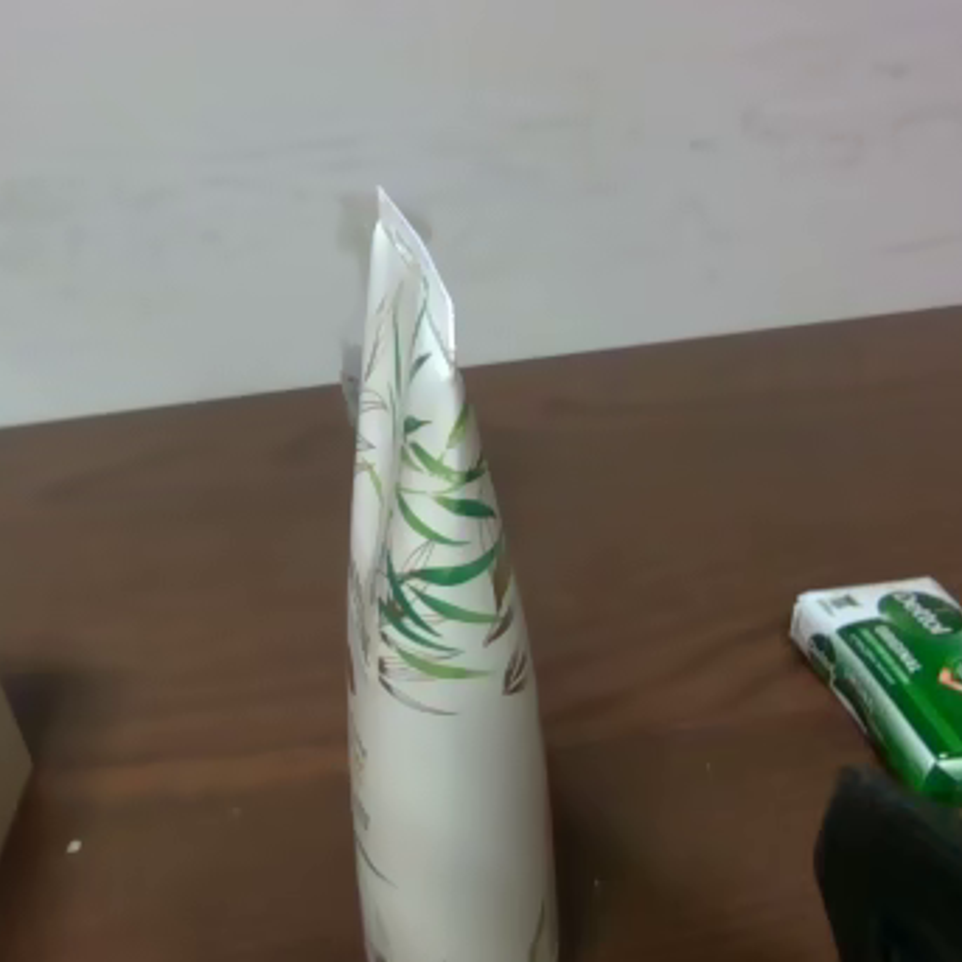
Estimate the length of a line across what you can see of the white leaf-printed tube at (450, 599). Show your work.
Real span ≈ 3.3 cm
Endpoints: (350, 607), (520, 594)
Span in the image = √((520 − 350)² + (607 − 594)²) = 170 px
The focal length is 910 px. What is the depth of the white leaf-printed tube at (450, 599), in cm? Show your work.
Distance = focal length × real span / span in the image = 910 × 3.3 / 170 = 17.7 cm
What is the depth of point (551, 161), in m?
0.542
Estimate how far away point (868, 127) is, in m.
0.548
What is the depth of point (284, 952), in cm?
26.4
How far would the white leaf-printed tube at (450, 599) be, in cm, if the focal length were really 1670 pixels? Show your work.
Distance = focal length × real span / span in the image = 1670 × 3.3 / 170 = 32.4 cm
